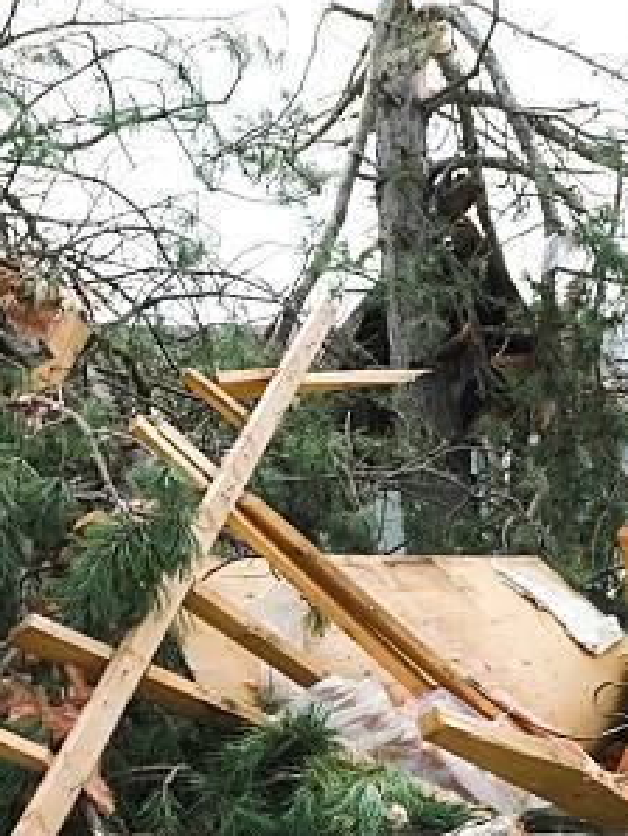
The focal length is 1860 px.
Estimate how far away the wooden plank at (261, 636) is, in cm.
374.0
